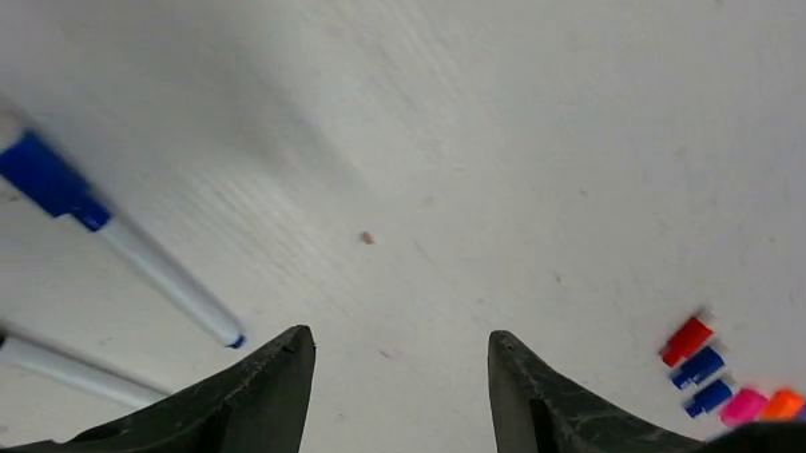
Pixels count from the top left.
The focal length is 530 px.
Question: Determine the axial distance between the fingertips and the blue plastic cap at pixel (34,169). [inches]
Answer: 1.5 in ahead.

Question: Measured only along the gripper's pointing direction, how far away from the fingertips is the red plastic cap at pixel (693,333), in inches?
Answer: Estimated 3.9 in.

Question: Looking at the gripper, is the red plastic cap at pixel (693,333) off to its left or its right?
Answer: Easy: right.

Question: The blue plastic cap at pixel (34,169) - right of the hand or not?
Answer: No

